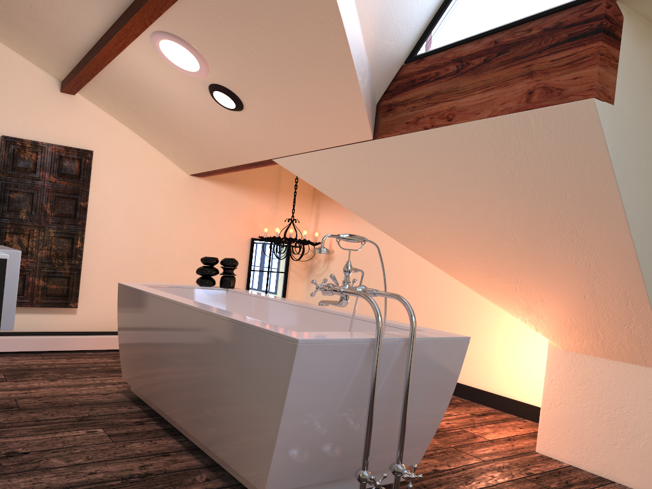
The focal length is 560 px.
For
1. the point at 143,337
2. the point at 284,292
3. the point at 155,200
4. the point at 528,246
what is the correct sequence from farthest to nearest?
1. the point at 284,292
2. the point at 155,200
3. the point at 143,337
4. the point at 528,246

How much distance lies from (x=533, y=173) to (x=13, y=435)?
2546mm

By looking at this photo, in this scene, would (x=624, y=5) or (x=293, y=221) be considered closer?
(x=624, y=5)

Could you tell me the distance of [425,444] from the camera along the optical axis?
2.32m

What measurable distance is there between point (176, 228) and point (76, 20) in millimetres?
2040

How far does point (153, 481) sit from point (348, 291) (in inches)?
41.9

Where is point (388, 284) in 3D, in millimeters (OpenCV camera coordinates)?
(531, 151, 4780)

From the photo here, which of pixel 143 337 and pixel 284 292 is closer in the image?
pixel 143 337

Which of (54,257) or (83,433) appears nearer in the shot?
(83,433)

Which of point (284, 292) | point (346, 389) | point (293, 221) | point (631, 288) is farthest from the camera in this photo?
point (284, 292)

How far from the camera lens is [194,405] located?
2429 millimetres

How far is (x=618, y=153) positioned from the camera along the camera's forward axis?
2086mm

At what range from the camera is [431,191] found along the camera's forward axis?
286 centimetres

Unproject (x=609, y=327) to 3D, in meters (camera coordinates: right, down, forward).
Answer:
(1.27, 0.27, 2.54)

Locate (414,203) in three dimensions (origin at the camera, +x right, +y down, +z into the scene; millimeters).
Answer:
(474, -340, 3014)

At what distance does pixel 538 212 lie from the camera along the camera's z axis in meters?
2.44

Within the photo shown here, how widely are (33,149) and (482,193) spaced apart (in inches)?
137

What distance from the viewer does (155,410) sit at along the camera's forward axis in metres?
3.01

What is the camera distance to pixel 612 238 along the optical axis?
88.5 inches

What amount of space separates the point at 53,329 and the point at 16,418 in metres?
1.91

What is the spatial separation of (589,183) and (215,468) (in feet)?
6.22

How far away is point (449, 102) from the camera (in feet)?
8.38

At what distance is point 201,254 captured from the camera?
5.20 metres
